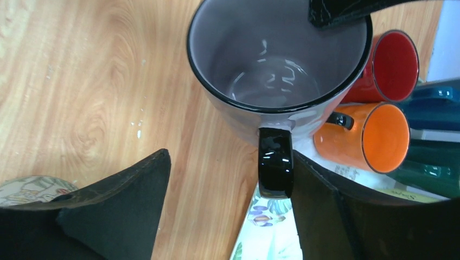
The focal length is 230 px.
1. If a gripper meant to grasp the leftmost of the handle at (275, 141) or the orange mug at (361, 139) in the image slipped onto the other one, which did it end up grasping?
the orange mug
2. By the rule that equal-sized things look smaller with distance, which of two equal-sized objects at these positions would seem smallest, the handle at (275, 141) or the orange mug at (361, 139)?
the orange mug
3. For an observer opposite the camera and looking at it, does the orange mug at (361, 139) appear to the left of the handle at (275, 141)?
yes
